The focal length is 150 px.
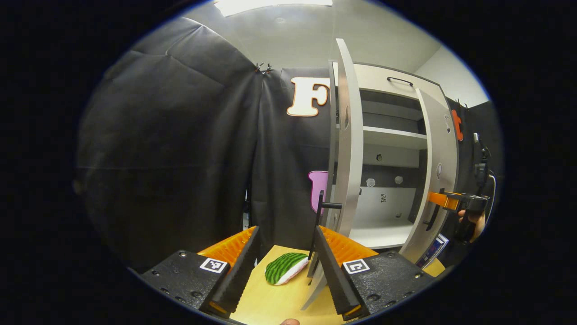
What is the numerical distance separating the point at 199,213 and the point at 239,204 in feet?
0.866

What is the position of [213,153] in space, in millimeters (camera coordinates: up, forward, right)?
(50, 506, -286)

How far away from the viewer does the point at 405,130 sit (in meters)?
0.527

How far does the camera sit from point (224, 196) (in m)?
0.590

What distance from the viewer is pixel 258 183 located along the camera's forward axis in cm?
81.4

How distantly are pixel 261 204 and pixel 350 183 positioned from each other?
755mm

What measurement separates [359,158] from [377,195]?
59.6cm

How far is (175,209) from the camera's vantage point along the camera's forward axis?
0.340 metres

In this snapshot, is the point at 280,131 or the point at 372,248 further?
the point at 280,131

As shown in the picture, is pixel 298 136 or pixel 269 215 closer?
pixel 298 136

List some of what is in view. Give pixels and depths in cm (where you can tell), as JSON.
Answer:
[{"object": "green striped coaster", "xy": [286, 266], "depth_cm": 48.3}, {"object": "pale wooden table", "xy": [275, 302]}, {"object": "shelf", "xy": [393, 138], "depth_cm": 41.7}, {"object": "cabinet", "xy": [387, 81], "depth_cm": 31.9}]

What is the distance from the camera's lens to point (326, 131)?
2.247ft

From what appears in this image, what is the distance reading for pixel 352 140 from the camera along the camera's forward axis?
15.4cm

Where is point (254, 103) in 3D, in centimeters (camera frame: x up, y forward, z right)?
(39.4, 73.2, -18.5)

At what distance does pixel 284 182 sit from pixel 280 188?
0.048 meters

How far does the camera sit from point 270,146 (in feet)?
2.573

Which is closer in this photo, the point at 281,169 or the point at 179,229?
the point at 179,229

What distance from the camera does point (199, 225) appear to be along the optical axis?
0.436 m
